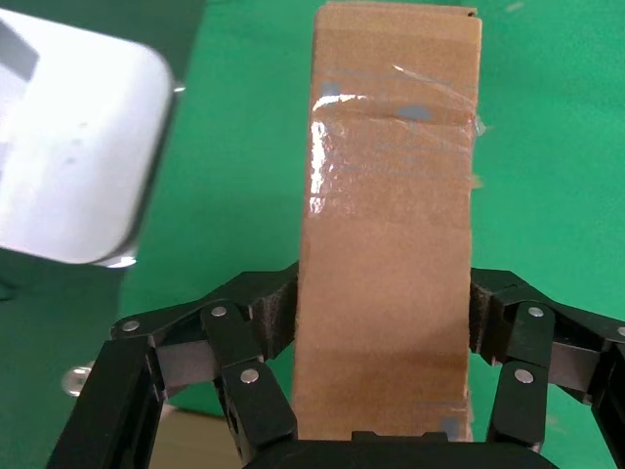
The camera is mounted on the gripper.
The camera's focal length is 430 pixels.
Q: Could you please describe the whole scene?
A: A black gripper has its two fingers on either side of a brown cardboard box with clear, shiny tape on it. Beneath is a bright green surface, with a darker green area to the left. A pale, smooth object with rounded corners is partly visible at the upper left.
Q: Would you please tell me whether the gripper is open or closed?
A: The gripper is partly open, with its fingers held apart around the cardboard box.
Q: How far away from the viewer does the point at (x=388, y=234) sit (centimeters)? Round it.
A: It's about 12 cm away.
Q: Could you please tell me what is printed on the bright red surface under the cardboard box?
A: The surface under the box is actually green rather than red, and no printing is visible on it.
